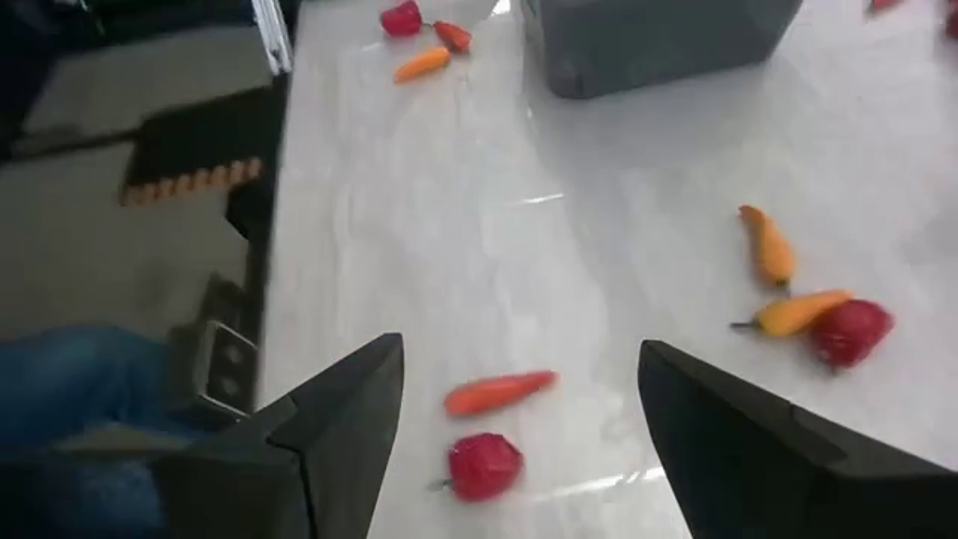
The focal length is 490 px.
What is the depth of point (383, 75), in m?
0.419
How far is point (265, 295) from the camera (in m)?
0.308
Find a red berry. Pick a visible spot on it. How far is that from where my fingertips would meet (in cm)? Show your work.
Where the fingertips would meet: at (528, 354), depth ≈ 10.9 cm
Red berry: at (484, 455), depth ≈ 22.2 cm
Forward = object depth − fingertip depth = 22.2 − 10.9 = 11.3 cm
Right of the fingertips ≈ -0.9 cm
Down from the fingertips ≈ 6.6 cm
Total distance = √(forward² + right² + down²) = √(11.3² + (-0.9)² + 6.6²) = 13.1 cm
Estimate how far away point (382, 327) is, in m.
0.287
